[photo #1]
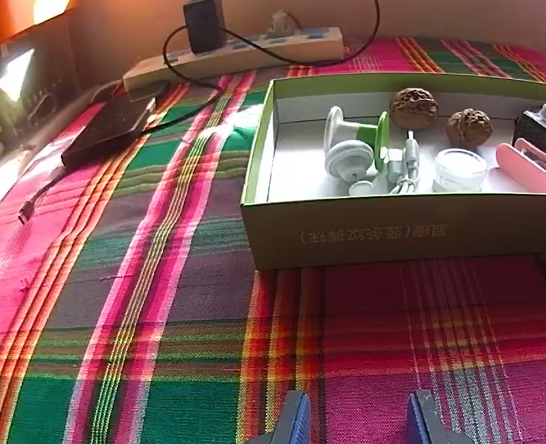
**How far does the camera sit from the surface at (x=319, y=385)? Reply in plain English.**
I'd estimate 125 millimeters.

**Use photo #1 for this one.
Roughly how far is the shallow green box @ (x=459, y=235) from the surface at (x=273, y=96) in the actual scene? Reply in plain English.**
Approximately 163 millimeters.

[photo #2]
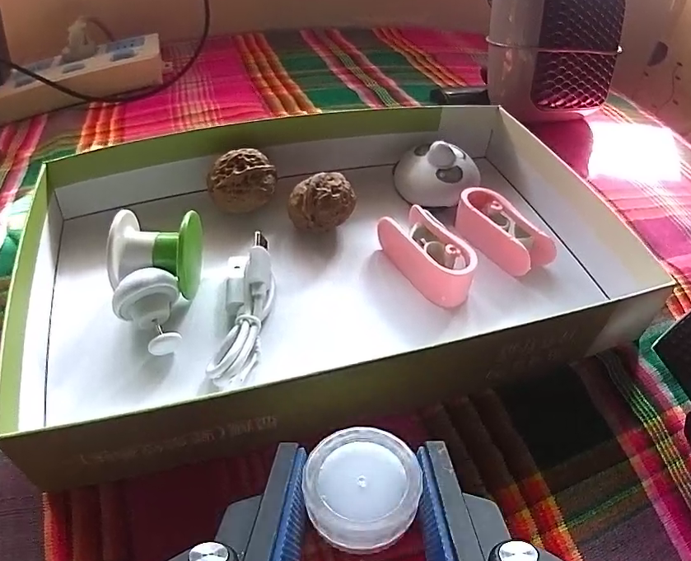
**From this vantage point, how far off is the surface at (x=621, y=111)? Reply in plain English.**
Roughly 404 millimeters.

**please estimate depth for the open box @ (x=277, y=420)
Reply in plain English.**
Approximately 139 millimeters.

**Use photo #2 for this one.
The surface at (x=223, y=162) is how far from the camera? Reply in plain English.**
Its depth is about 217 millimeters.

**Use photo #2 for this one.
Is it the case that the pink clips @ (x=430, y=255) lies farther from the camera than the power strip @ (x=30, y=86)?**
No

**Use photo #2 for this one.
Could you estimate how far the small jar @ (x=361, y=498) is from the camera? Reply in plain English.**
104 millimeters.

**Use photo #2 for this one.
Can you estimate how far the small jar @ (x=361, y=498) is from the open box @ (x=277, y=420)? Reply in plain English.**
It's about 43 millimeters.

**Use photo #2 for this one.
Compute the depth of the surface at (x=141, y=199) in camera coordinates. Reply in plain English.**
233 millimeters or so.

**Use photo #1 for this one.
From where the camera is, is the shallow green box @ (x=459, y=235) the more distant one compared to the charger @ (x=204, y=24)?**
No

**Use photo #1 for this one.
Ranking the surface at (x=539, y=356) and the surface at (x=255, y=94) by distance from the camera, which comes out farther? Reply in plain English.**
It would be the surface at (x=255, y=94).

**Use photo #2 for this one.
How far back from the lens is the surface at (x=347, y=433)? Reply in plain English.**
113 millimeters, roughly.

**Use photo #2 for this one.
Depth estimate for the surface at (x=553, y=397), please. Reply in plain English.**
The depth is 170 millimeters.

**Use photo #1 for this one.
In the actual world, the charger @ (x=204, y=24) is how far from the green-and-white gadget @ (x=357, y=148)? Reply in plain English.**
I get 318 millimeters.

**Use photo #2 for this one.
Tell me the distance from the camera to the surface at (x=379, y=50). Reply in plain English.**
It's 439 millimeters away.

